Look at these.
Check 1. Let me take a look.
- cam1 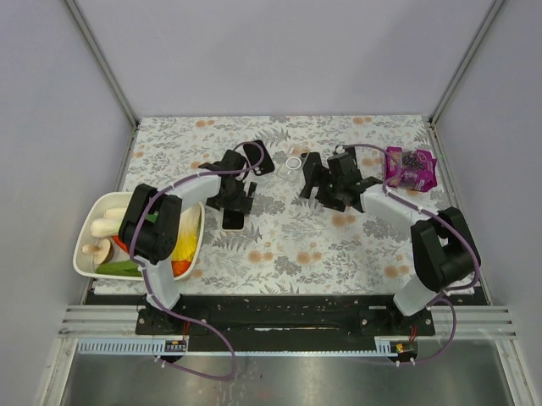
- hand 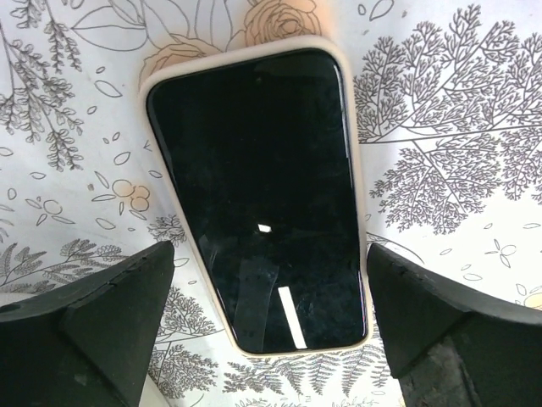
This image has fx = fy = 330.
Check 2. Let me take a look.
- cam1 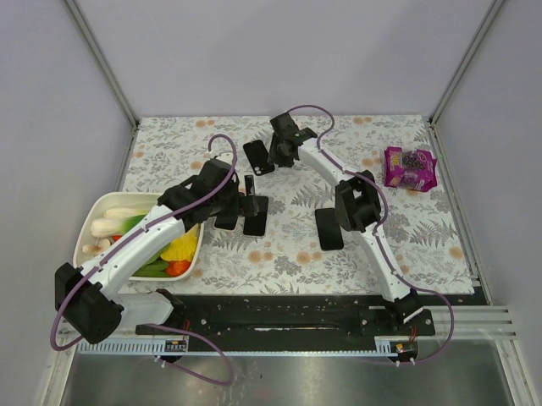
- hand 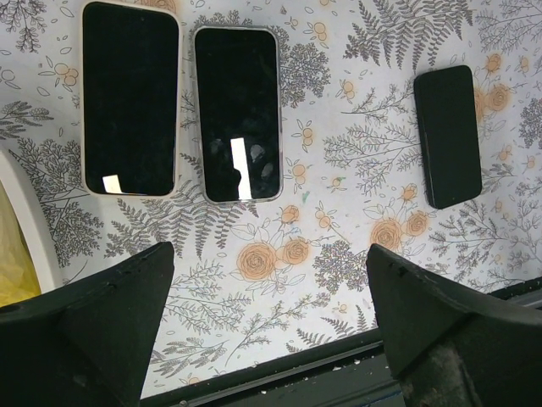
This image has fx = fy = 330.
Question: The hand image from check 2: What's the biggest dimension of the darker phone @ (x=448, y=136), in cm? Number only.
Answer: 15

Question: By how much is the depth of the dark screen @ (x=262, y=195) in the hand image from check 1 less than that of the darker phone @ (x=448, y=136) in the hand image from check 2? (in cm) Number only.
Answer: 22

